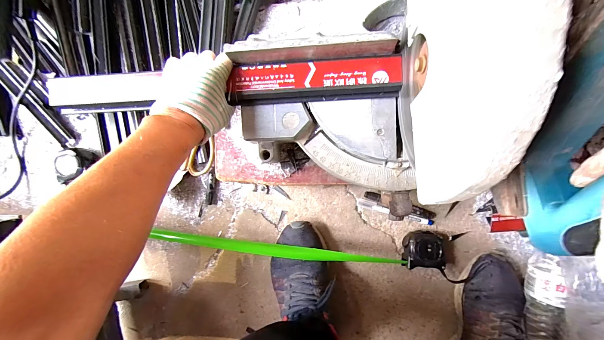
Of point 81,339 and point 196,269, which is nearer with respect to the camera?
point 81,339

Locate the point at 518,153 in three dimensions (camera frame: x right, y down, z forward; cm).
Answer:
(12.9, -1.0, 15.4)

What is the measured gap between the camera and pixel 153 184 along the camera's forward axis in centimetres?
27.5

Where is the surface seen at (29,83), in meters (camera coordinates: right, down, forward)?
(-0.543, -0.171, 0.514)

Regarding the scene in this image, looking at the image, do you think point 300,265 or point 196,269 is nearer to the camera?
point 300,265

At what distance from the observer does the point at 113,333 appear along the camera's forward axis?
509mm

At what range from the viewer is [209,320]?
0.542 metres

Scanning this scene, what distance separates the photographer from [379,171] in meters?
0.406

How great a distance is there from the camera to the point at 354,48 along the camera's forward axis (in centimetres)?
33.6

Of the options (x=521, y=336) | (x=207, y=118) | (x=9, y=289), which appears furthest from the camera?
(x=521, y=336)

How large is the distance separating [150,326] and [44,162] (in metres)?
0.433

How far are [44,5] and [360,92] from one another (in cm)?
59.9

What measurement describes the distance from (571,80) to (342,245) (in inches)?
15.94

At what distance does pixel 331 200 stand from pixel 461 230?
0.834 ft

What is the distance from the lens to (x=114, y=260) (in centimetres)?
22.1

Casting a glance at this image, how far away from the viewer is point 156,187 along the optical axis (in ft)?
0.914

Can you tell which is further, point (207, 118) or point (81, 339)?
point (207, 118)

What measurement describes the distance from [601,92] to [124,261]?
396 millimetres

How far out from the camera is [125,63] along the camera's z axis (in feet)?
1.512

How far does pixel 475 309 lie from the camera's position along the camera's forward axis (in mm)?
449

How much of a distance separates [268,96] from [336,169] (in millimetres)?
153

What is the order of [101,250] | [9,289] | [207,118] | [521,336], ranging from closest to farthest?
[9,289]
[101,250]
[207,118]
[521,336]

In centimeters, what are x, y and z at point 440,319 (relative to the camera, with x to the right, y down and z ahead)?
(27.3, 29.3, 50.8)
